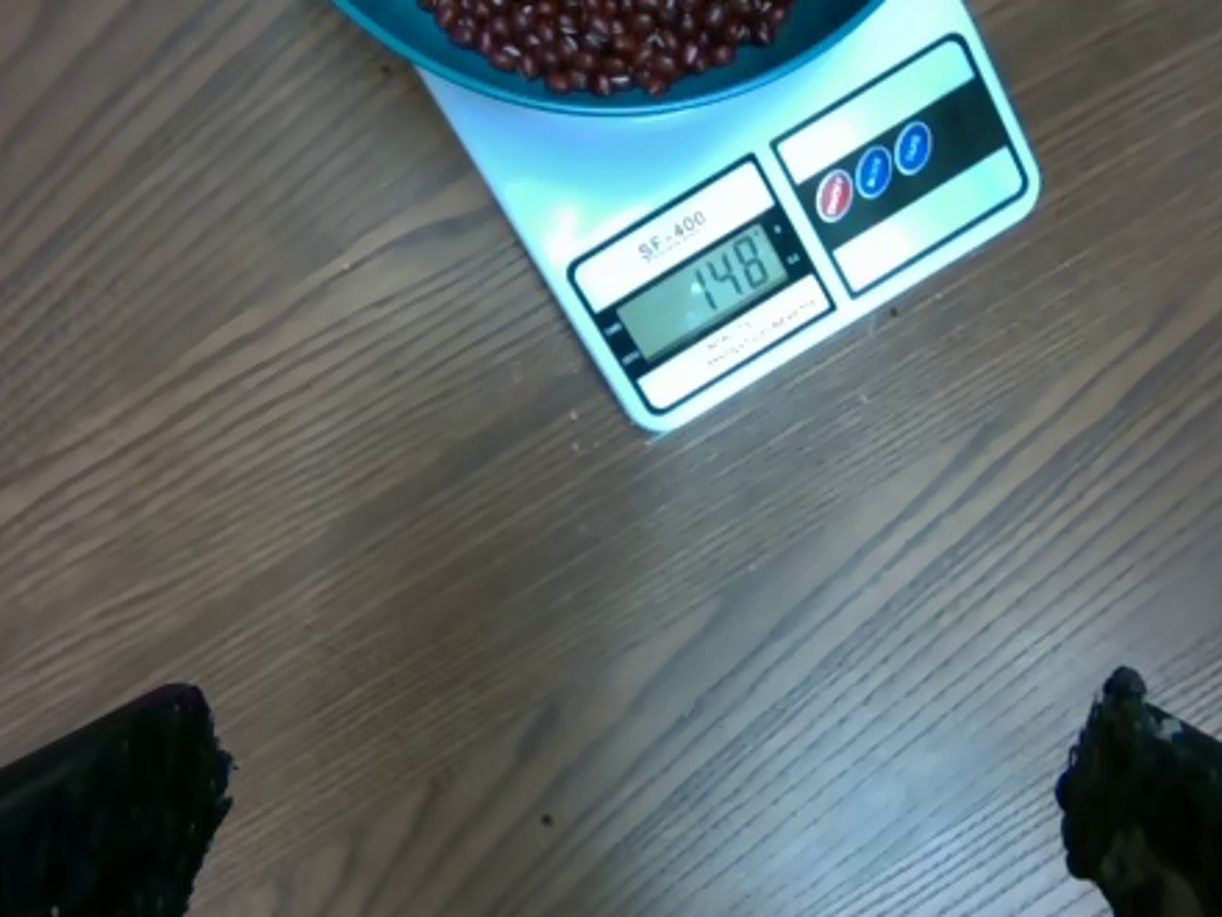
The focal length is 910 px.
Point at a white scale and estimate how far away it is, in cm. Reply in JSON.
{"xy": [726, 223], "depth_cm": 28.0}
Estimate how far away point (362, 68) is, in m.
0.287
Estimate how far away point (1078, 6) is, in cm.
29.9
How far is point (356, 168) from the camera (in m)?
0.290
